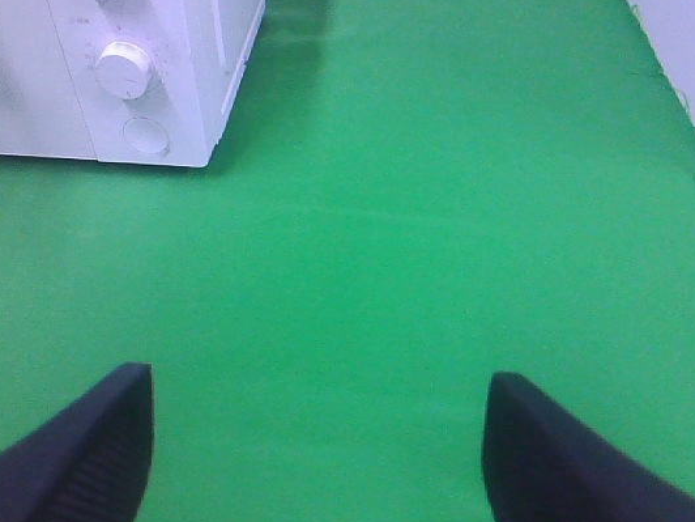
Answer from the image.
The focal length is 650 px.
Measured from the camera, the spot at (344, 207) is 20.3 in away.
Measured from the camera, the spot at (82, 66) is 18.3 in away.
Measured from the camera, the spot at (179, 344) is 16.6 in away.
